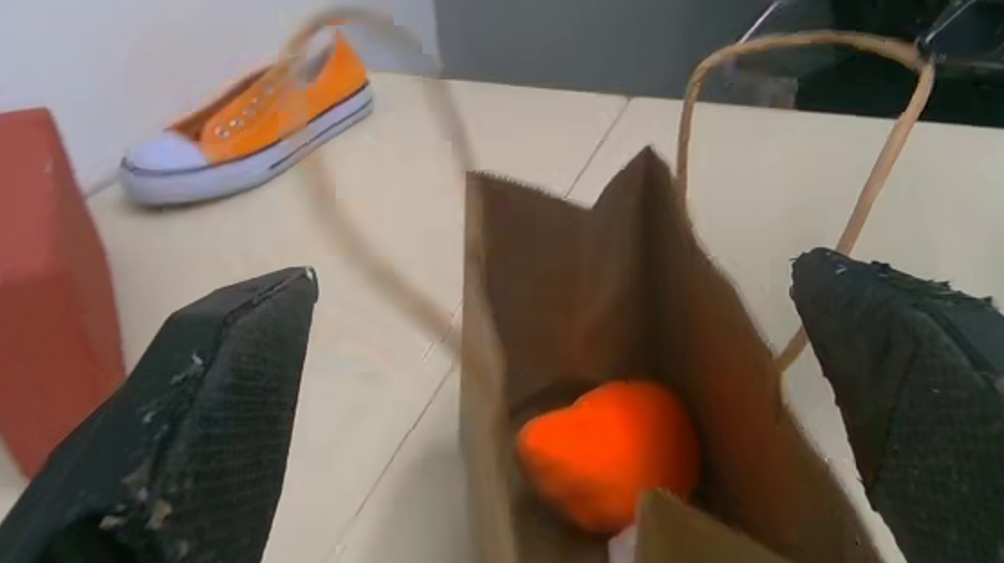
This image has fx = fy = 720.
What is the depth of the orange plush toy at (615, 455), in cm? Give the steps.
Real size: about 6.4 cm
Opposite edges: (540, 493), (688, 419)
Size in pixels = sqrt((688 - 540)^2 + (493 - 419)^2) = 165 px
Depth = focal length * real size / size in pixels = 720 * 6.4 / 165 = 27.9 cm
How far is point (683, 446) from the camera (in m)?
0.27
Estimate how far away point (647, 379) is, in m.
0.30
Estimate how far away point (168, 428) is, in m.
0.06
